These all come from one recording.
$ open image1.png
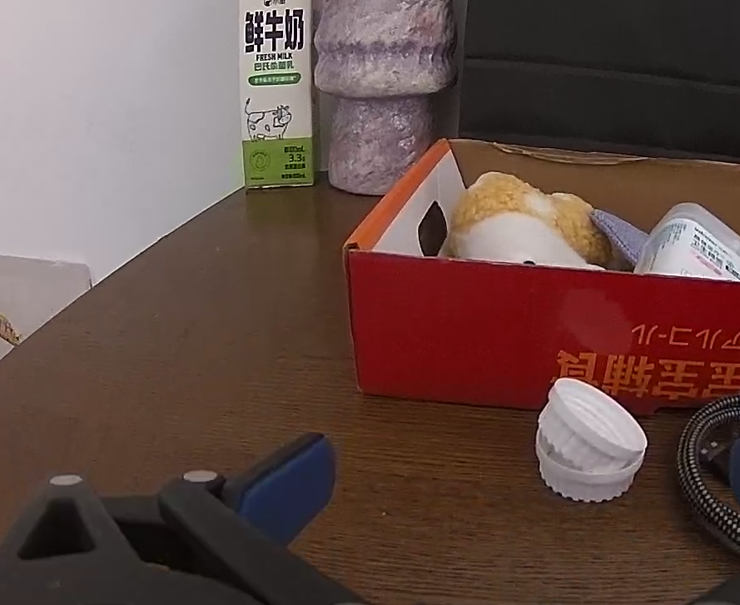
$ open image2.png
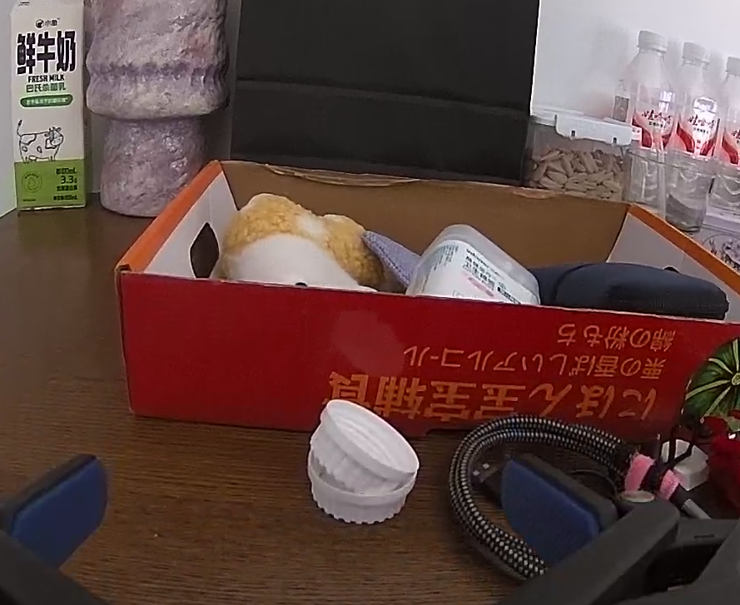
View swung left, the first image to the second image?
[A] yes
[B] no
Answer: B
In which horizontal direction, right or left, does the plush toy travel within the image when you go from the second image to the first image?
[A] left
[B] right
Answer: B
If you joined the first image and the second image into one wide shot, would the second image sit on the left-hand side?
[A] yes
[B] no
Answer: B
